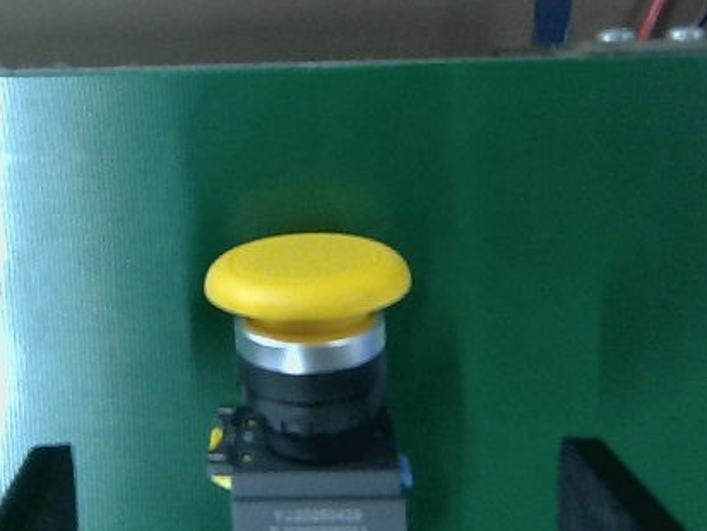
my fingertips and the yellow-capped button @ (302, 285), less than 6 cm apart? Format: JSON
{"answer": true}

